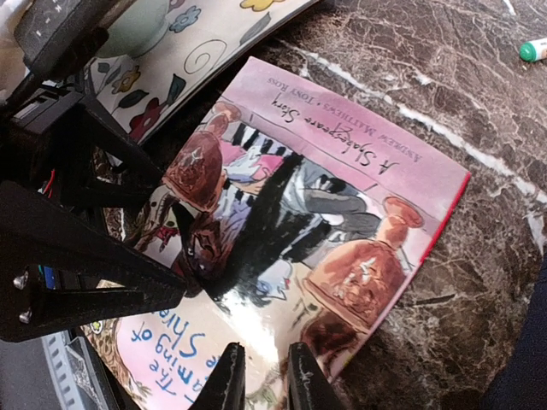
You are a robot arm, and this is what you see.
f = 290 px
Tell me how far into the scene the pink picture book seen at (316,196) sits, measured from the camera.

about 5 inches

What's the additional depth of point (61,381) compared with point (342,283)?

about 2 inches

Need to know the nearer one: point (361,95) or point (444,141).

point (444,141)

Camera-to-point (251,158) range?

about 6 inches

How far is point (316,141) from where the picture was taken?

about 5 inches

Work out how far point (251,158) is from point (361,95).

about 3 inches

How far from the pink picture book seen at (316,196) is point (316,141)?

about 1 inch

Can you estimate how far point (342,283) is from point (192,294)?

about 3 inches

